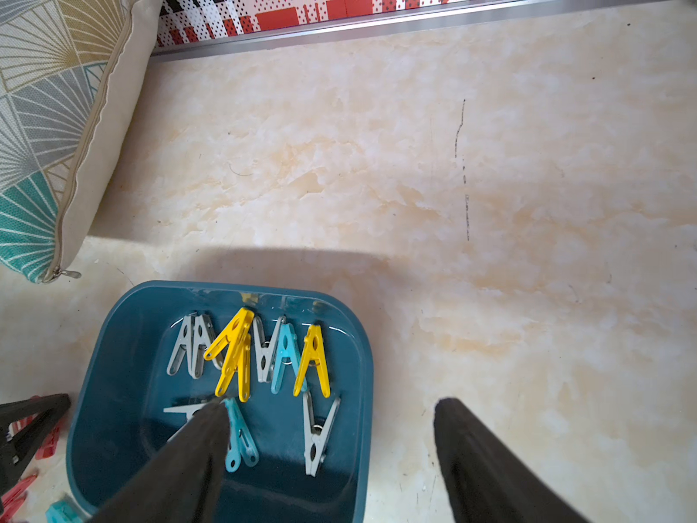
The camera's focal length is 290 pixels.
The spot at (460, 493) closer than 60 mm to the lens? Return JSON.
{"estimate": false}
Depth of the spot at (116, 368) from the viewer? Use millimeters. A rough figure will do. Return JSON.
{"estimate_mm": 253}
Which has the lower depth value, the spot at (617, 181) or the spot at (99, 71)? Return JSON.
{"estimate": "spot at (617, 181)"}
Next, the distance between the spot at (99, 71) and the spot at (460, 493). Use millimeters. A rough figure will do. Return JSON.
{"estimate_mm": 466}
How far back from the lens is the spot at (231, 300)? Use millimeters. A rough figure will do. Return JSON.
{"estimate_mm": 269}
